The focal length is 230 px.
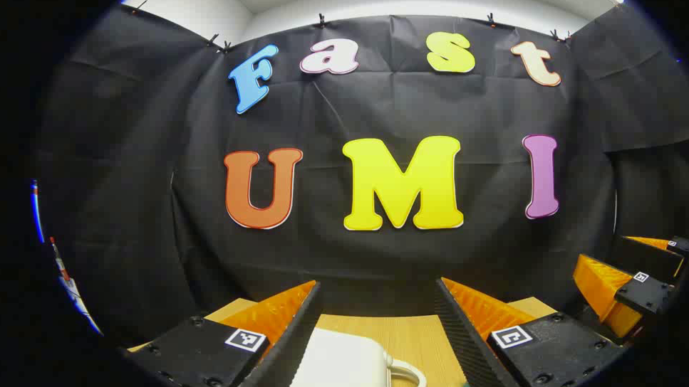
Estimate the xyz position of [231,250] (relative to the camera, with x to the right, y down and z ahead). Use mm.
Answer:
(-393, 217, 696)

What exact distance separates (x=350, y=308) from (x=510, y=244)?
0.555m

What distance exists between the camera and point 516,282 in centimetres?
53.8

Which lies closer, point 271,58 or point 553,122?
point 553,122

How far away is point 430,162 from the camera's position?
606mm

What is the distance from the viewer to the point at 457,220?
589mm

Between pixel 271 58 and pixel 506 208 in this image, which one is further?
pixel 271 58

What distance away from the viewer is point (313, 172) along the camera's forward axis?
2.193 feet

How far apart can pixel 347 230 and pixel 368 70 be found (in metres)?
0.588

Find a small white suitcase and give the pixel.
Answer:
(348, 377)

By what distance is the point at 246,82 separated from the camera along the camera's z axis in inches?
27.98

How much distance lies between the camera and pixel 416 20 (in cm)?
63.4

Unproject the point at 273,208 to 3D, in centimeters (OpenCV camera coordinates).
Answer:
(-21.9, 5.1, 68.2)

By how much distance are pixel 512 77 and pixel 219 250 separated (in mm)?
1273

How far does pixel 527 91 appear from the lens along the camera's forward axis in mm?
548

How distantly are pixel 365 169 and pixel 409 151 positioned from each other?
138 mm

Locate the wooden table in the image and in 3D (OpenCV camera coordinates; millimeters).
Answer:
[418,333], at (180, 435, 485)

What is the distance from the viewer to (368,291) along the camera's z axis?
0.632 m
